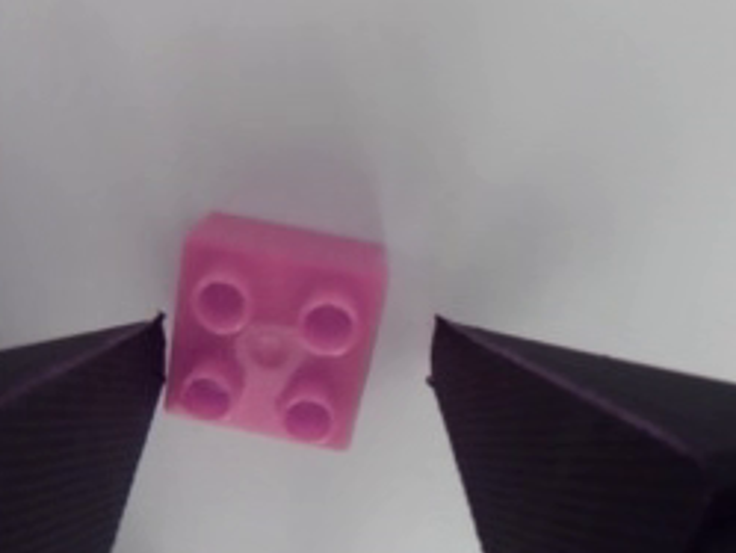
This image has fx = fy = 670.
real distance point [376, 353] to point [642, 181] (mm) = 58
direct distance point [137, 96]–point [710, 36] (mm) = 106
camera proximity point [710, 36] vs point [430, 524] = point [710, 36]
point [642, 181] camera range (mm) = 115
